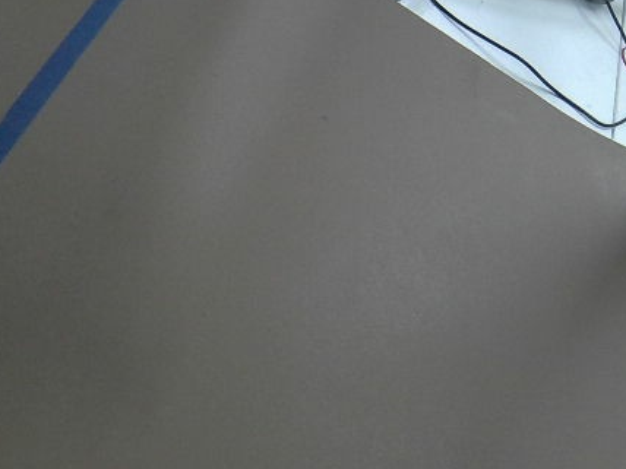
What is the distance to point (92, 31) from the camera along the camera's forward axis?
32.5 centimetres

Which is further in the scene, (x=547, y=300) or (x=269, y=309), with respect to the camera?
(x=547, y=300)

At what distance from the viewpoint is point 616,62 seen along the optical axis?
72.4cm

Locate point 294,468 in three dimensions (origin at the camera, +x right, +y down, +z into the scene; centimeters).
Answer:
(-0.8, 9.6, 27.4)

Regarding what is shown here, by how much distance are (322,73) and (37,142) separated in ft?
0.520

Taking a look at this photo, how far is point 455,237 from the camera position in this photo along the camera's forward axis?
36.9 cm

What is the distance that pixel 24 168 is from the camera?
28.1 centimetres

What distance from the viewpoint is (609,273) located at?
0.411m

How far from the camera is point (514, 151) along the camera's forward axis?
1.383 ft

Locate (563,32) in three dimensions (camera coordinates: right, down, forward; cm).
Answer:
(25.5, -20.5, 70.3)

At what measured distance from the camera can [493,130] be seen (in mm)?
422

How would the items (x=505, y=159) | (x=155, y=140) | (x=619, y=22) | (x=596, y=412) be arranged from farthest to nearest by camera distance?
(x=619, y=22) → (x=505, y=159) → (x=596, y=412) → (x=155, y=140)

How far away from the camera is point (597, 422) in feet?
1.168

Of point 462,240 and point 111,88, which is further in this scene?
point 462,240

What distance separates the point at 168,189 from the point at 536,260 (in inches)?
8.36

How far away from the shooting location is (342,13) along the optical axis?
40.7 cm

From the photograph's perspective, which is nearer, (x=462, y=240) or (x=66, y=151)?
(x=66, y=151)

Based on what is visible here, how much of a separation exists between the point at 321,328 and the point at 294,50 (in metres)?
0.159

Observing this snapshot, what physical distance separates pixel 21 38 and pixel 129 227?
99mm

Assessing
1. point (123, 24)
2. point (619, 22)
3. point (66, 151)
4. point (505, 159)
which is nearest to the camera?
point (66, 151)

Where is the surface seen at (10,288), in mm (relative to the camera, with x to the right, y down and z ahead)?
(-114, 21, 258)

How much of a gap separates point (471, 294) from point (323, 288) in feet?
0.287
